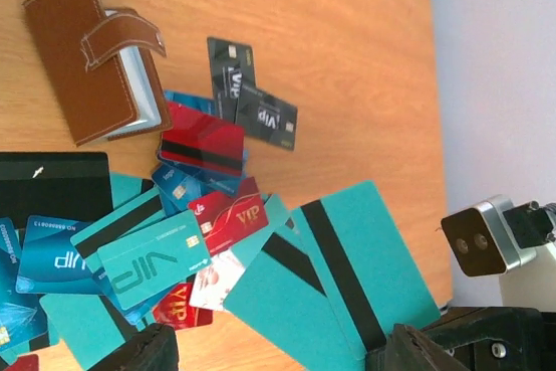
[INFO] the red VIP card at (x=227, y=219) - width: 5.0 cm.
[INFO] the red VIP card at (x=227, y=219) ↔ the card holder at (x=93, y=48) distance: 18.1 cm.
